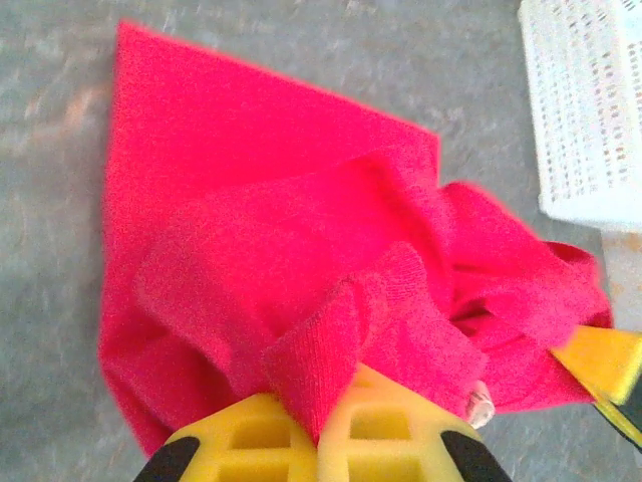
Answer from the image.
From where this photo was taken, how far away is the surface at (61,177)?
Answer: Measured from the camera, the surface at (61,177) is 170mm away.
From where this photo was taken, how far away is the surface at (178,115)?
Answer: Measured from the camera, the surface at (178,115) is 203mm away.
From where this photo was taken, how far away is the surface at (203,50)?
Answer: Measured from the camera, the surface at (203,50) is 217mm away.
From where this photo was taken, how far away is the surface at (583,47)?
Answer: Measured from the camera, the surface at (583,47) is 401mm away.
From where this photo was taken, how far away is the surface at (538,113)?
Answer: Measured from the camera, the surface at (538,113) is 444mm away.
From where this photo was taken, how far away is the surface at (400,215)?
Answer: Measured from the camera, the surface at (400,215) is 156mm away.
